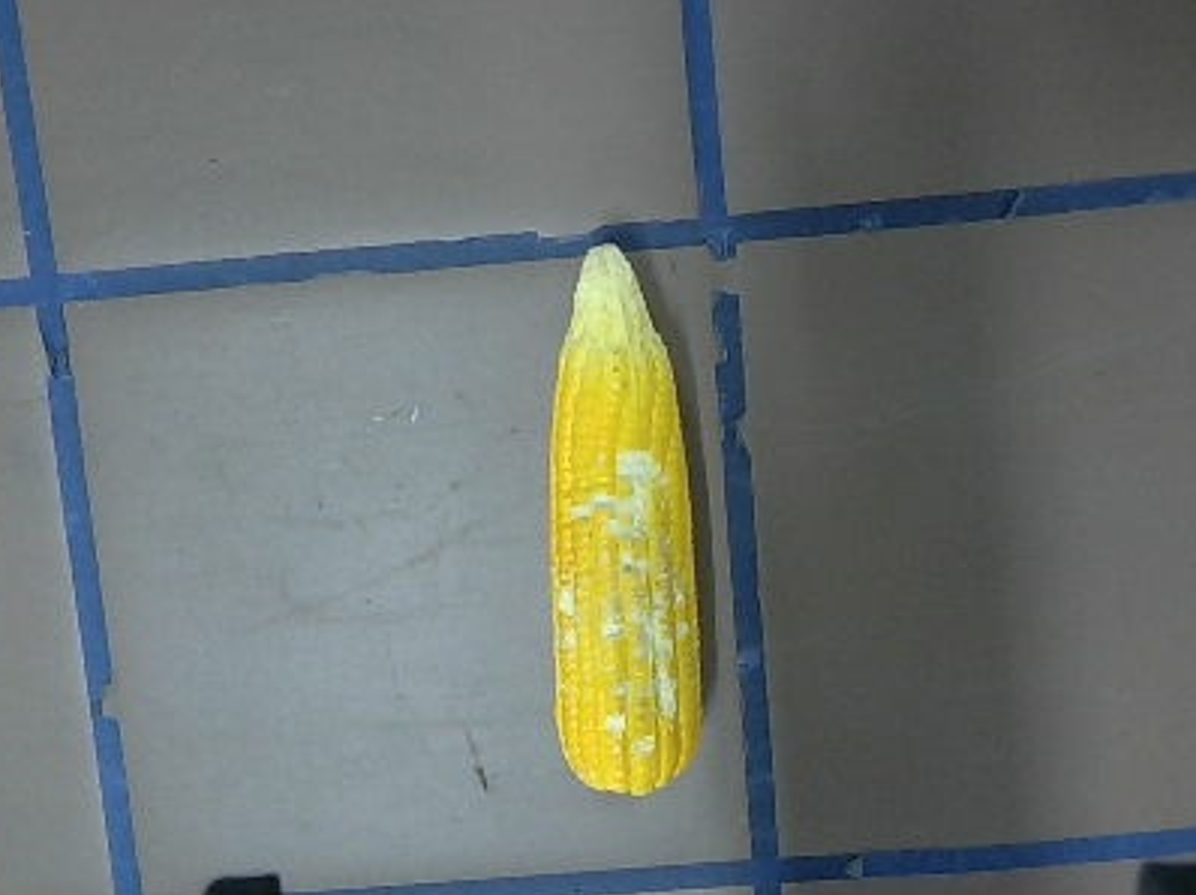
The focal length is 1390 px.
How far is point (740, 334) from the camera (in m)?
0.48
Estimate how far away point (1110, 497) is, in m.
0.49
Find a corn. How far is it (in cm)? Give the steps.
Position in the image: (620, 476)
Endpoints: (611, 247), (633, 793)
Size in pixels = √((633 − 611)² + (793 − 247)²) = 546 px
True size ≈ 17.9 cm
Distance from the camera = focal length × true size / size in pixels = 1390 × 17.9 / 546 = 45.6 cm
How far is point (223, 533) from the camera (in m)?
0.50
